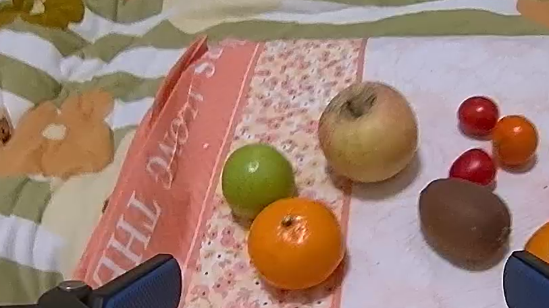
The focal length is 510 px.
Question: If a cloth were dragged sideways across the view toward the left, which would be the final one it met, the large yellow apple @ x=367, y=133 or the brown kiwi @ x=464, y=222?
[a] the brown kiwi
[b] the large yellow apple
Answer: [b]

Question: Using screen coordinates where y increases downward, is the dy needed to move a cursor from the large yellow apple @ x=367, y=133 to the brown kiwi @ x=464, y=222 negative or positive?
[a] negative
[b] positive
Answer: [b]

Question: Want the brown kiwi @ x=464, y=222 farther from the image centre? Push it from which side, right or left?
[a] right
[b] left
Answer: [b]

